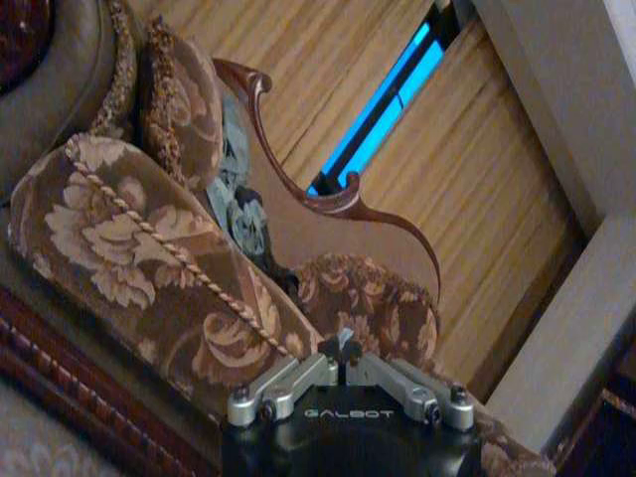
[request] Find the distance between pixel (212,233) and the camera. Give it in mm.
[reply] 662 millimetres or so.
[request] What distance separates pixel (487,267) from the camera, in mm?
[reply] About 2811 millimetres.
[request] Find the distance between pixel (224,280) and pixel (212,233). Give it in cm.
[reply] About 8.3 centimetres.
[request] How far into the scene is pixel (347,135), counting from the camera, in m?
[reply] Roughly 2.333 metres from the viewpoint.
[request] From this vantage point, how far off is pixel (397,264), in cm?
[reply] That's 185.5 centimetres.
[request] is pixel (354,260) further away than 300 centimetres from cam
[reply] no
